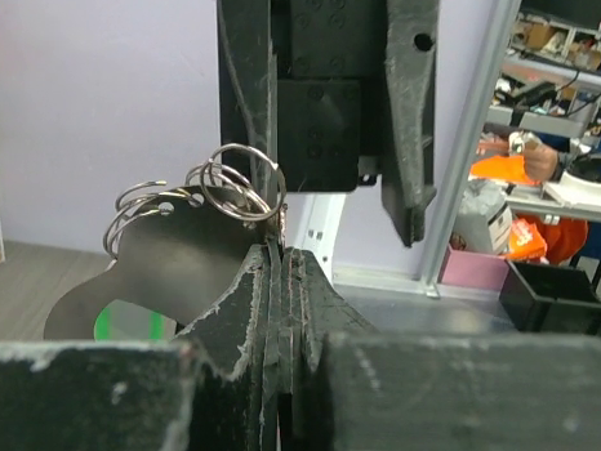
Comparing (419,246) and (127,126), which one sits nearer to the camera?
(127,126)

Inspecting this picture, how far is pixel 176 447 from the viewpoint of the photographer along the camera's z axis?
0.033 metres

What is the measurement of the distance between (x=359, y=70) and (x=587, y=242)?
59.40 inches

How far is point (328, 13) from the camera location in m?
0.202

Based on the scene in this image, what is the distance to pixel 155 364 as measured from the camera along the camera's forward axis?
0.034 m

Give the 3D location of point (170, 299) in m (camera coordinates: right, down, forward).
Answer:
(-0.038, 0.022, 0.150)

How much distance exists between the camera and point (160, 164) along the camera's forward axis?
2.627 ft

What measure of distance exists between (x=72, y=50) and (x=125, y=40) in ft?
0.264

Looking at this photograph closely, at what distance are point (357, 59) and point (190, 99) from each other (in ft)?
1.954

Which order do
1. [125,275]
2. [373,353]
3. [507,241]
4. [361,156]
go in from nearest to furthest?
[373,353]
[125,275]
[361,156]
[507,241]

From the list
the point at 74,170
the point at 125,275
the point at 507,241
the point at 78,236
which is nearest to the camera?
the point at 125,275

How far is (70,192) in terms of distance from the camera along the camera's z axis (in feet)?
2.688

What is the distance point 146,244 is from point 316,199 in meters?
0.416

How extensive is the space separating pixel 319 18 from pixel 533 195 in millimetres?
1305

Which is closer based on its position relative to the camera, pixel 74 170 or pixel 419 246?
pixel 74 170

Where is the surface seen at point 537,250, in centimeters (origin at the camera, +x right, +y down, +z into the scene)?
(41.8, 4.4, 89.9)

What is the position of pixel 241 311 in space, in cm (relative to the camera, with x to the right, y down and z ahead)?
(-1.1, 1.6, 9.3)

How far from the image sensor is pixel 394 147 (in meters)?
0.170

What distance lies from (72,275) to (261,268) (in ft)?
2.427

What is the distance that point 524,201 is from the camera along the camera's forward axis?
4.261ft

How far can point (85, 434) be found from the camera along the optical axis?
0.102 ft

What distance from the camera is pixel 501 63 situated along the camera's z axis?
2.437 feet

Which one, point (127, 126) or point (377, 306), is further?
point (377, 306)
